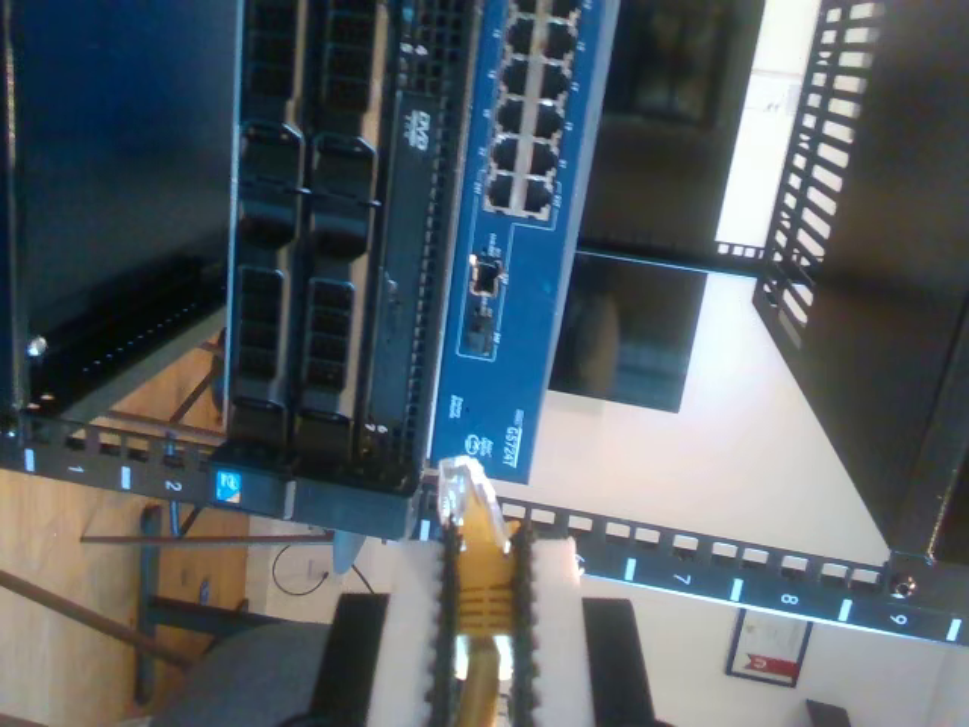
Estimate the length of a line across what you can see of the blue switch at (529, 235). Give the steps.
Actual span ≈ 4.8 cm
Opposite edges: (457, 223), (575, 243)
Span in the image = √((575 - 457)² + (243 - 223)²) = 120 px
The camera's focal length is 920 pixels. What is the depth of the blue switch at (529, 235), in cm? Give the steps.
Depth = focal length · actual span / span in the image = 920 · 4.8 / 120 = 36.8 cm
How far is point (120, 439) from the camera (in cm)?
40.5
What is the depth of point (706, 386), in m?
2.891
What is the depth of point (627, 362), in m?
2.896
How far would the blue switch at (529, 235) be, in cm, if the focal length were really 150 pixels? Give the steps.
Depth = focal length · actual span / span in the image = 150 · 4.8 / 120 = 6.0 cm
